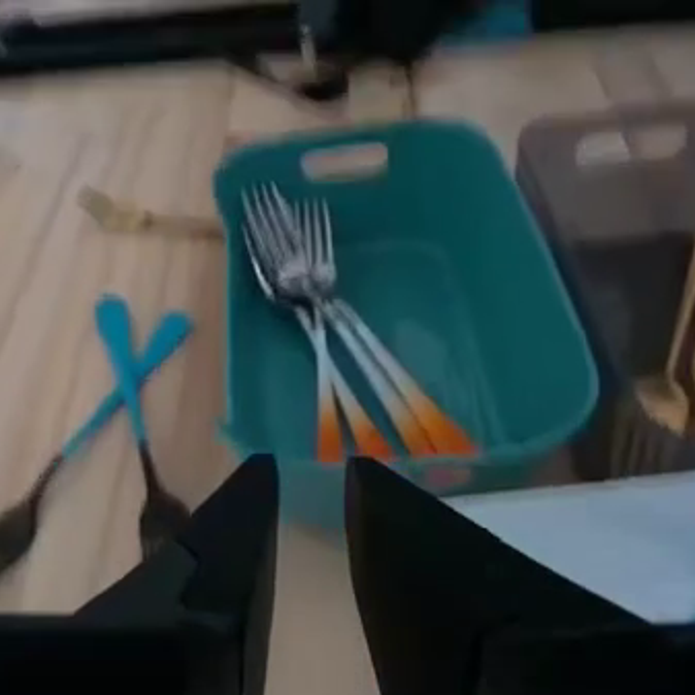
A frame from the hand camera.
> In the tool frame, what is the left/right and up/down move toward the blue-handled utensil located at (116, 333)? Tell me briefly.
Shift 0.096 m left and 0.054 m down.
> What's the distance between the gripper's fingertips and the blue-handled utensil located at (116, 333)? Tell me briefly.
Distance is 0.303 m.
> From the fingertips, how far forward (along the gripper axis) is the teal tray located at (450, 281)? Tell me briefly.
About 0.285 m, forward only.
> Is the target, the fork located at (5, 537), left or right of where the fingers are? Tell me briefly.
From what I can see, left.
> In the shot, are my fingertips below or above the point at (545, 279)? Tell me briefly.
In the shot, the fingertips are below the point at (545, 279).
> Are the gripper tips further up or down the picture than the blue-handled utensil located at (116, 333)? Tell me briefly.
The gripper tips are further down in the picture.
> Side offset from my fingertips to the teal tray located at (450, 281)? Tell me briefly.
About 0.099 m right.
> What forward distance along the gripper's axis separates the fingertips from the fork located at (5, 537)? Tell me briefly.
0.179 m or so.
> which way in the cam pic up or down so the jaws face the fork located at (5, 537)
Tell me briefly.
Camera frame says down.
